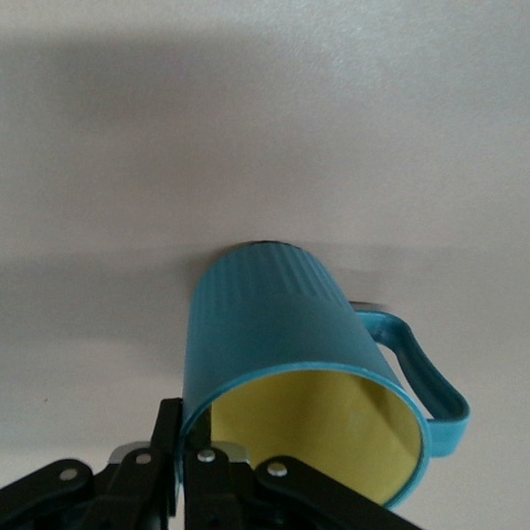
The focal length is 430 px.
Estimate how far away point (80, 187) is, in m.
0.189
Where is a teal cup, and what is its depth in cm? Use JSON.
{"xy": [258, 402], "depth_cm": 21.5}
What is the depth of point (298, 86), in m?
0.169
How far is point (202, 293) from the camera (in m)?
0.194
